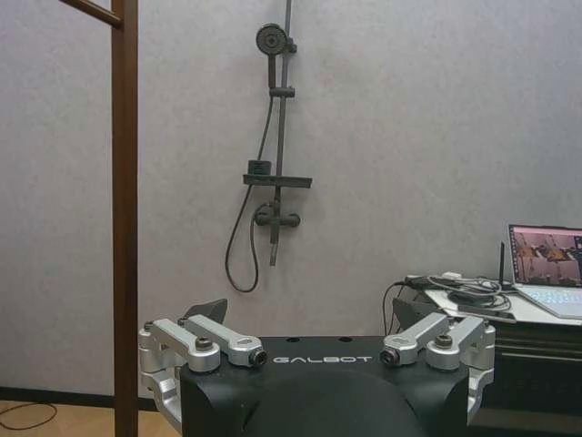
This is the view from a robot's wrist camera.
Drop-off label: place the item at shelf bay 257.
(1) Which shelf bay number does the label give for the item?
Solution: Bay 257
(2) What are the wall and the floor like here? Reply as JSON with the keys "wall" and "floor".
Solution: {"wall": "plain grey with a dark strip along the bottom", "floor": "light brown"}
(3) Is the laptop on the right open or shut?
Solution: Open
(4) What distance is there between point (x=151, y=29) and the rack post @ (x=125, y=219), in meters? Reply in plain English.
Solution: ~1.15 m
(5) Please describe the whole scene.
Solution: A black gripper with silver metal linkages is at the bottom of the view, facing a plain grey wall with a dark shower set mounted on it. A brown post stands on the left. On the right, a laptop and a tangle of cables sit on a table.
